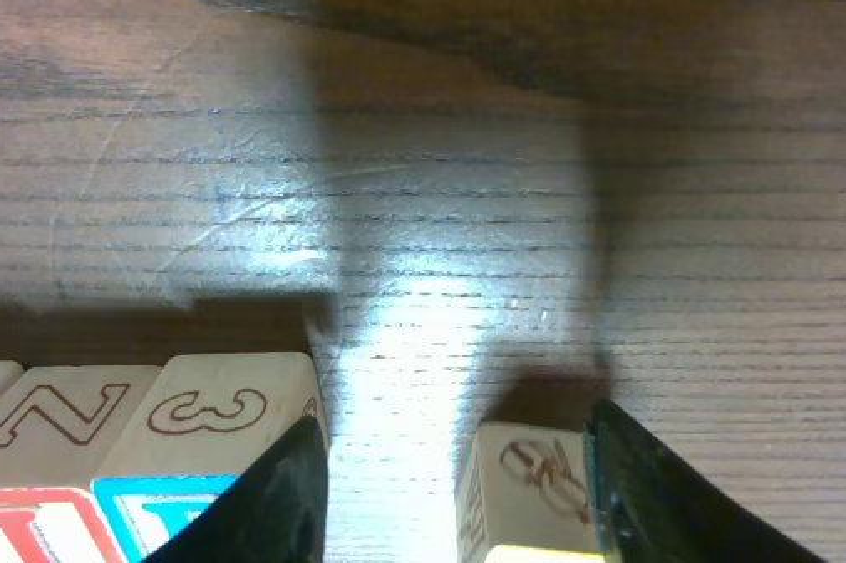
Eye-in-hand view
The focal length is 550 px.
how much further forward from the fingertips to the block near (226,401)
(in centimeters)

0.6 centimeters

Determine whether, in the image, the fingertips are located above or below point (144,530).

above

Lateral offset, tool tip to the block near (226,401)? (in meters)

0.039 meters to the left

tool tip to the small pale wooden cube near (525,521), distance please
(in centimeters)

2.0 centimeters

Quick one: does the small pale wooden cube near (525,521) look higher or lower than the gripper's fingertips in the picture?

lower

